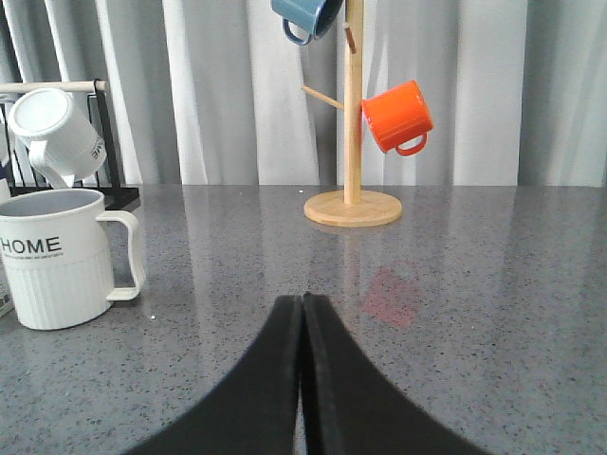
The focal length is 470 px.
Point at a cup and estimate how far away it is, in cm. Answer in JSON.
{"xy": [53, 241], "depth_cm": 34.5}
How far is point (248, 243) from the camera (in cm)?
53.4
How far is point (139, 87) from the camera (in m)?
0.771
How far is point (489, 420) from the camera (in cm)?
26.7
